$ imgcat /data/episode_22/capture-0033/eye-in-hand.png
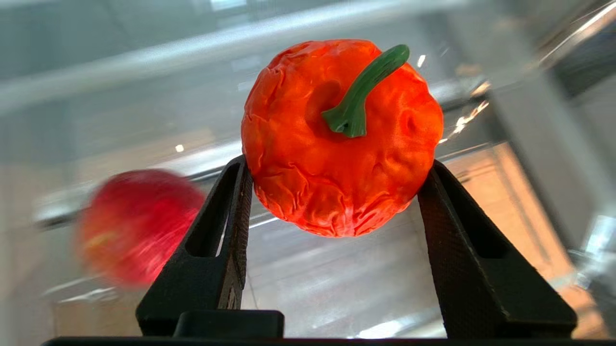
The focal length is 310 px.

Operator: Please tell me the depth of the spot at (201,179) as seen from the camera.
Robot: Roughly 0.298 meters.
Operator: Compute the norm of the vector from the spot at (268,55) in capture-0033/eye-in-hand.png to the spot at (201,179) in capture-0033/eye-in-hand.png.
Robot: Roughly 0.140 meters.
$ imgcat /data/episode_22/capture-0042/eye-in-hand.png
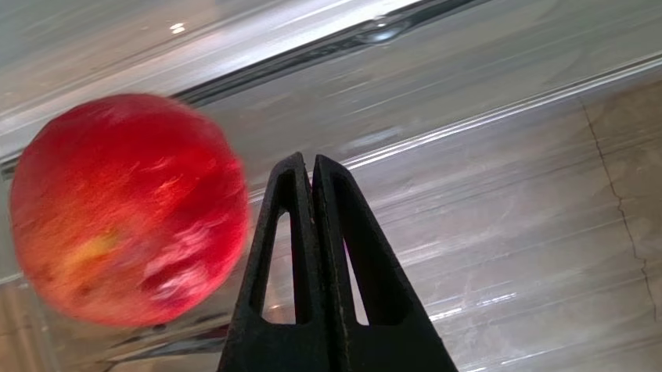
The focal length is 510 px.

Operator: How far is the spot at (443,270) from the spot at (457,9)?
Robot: Roughly 0.120 meters.
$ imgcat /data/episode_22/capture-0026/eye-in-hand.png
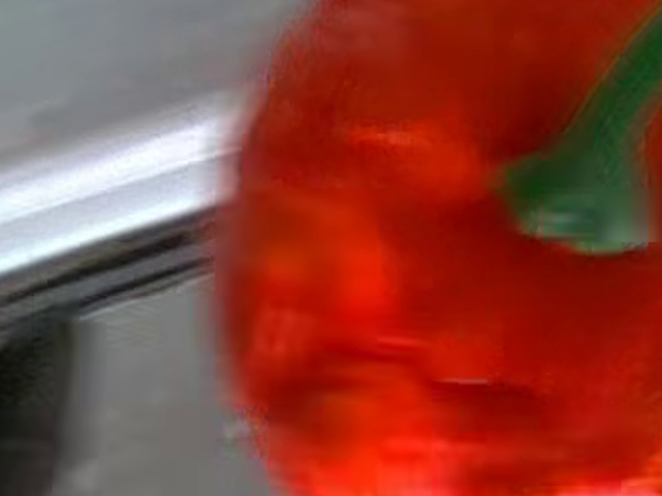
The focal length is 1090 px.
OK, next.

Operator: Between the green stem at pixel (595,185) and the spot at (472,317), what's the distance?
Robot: Roughly 0.016 meters.
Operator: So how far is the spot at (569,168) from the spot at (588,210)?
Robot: Roughly 0.004 meters.
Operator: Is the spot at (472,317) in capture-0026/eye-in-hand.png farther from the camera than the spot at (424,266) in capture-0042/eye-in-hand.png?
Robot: Nope.
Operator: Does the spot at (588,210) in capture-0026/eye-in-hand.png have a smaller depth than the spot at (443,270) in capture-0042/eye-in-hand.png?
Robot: Yep.
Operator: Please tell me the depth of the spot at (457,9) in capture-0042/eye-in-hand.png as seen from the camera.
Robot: Roughly 0.239 meters.
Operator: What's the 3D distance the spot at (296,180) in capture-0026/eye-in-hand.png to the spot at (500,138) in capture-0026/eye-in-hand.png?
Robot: Roughly 0.020 meters.
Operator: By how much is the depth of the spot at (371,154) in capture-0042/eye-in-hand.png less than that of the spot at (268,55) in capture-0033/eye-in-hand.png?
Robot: 0.067 meters.
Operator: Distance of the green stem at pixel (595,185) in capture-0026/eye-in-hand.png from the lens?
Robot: Roughly 0.098 meters.
